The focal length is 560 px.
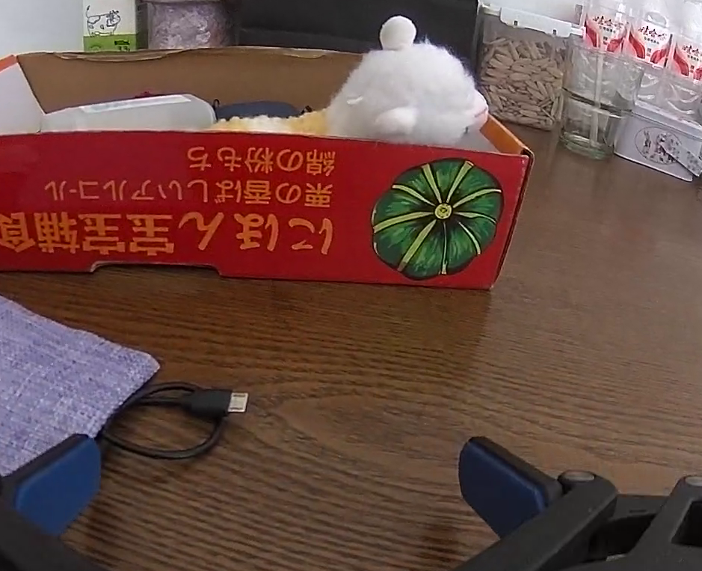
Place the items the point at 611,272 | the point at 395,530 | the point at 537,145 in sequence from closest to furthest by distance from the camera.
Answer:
the point at 395,530, the point at 611,272, the point at 537,145

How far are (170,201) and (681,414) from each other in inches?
9.38

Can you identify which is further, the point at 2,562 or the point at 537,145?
the point at 537,145

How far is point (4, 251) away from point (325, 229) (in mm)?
151

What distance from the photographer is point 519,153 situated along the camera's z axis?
236mm

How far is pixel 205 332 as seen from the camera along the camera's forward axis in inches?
8.48

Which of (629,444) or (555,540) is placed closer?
(555,540)

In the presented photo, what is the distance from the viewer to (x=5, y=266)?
22.8 centimetres

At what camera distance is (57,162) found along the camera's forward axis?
0.20 m

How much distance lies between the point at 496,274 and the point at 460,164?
6.3 cm

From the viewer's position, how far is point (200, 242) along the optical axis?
0.23 m

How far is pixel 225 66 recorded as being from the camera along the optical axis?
0.40m

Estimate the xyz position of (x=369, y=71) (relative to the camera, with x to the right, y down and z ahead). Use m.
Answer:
(0.009, -0.088, 0.217)

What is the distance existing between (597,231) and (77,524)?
35.1cm

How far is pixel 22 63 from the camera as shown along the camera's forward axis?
0.37 metres

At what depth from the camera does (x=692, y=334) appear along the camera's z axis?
26.4cm

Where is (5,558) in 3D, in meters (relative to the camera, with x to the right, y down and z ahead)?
(-0.044, 0.036, 0.056)
